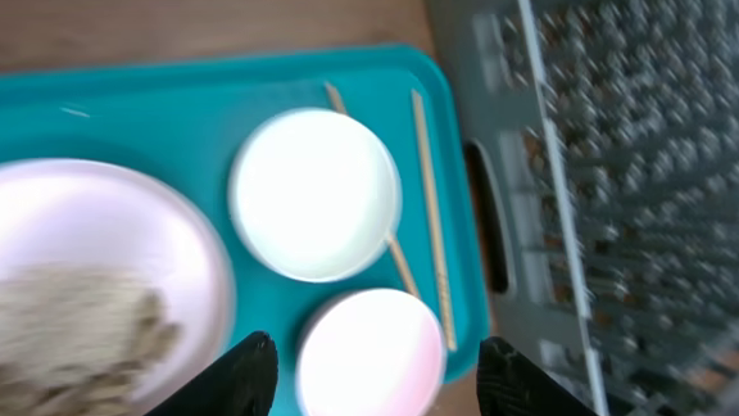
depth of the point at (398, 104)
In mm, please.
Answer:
365 millimetres
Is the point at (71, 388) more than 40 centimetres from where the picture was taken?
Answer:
no
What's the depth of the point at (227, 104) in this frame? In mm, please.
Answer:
309 millimetres
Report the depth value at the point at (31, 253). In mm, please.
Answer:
261 millimetres
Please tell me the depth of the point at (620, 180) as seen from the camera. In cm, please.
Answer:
46.6 centimetres
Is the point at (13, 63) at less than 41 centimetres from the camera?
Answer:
yes
